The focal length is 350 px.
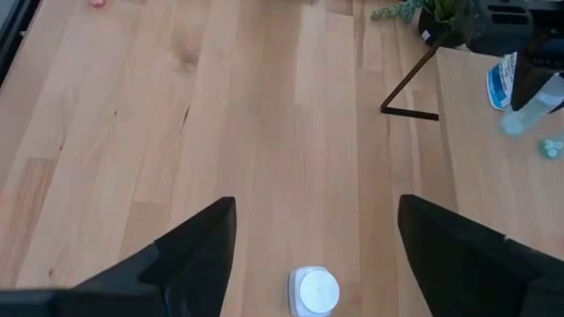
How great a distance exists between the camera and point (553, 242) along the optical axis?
31.1cm

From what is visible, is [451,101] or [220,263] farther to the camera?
[451,101]

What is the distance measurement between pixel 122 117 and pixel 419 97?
437mm

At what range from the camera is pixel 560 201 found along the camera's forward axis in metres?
0.328

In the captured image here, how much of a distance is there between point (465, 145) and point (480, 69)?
0.341 ft

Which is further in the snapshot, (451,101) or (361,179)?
(361,179)

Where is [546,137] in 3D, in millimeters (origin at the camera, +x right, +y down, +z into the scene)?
(280, -23, 354)

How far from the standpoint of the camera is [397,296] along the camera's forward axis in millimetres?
419

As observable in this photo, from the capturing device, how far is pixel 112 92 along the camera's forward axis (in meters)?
0.465

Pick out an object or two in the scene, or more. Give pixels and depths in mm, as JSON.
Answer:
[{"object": "white bottle", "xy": [315, 290], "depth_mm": 327}]

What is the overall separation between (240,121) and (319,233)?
184 mm

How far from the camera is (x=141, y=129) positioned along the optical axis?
451 mm

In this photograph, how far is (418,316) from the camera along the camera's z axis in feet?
1.356

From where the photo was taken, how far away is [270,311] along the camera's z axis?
0.393 m

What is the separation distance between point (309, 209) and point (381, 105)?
201 millimetres

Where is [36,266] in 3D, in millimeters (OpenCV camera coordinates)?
(-265, 116, 376)

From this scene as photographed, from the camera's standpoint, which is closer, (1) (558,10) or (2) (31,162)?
(1) (558,10)

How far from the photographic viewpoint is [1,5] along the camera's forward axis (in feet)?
1.617
